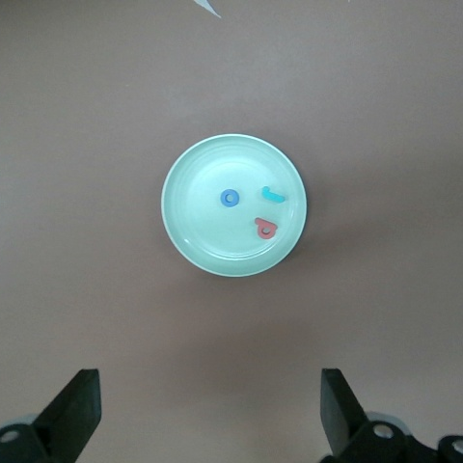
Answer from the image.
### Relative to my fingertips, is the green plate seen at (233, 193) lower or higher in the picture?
In the picture, the green plate seen at (233, 193) appears higher than the fingertips.

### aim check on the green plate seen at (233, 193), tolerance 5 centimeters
no

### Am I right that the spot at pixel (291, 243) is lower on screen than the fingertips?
No.

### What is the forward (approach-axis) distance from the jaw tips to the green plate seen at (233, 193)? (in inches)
14.5 inches along the approach axis.

